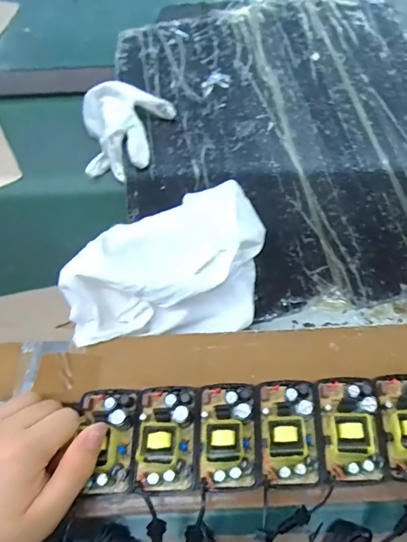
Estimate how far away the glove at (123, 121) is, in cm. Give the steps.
Endpoints: (124, 82), (124, 183)
Actual size: about 11.9 cm
Apparent size = 183 - 82 = 101 px
Focal length: about 420 px
Depth = focal length * actual size / apparent size = 420 * 11.9 / 101 = 49.5 cm
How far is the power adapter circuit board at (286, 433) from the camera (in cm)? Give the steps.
Endpoints: (288, 382), (291, 484)
Actual size: about 7.0 cm
Apparent size = sqrt((291 - 288)^2 + (484 - 382)^2) = 102 px
Depth = focal length * actual size / apparent size = 420 * 7.0 / 102 = 28.8 cm
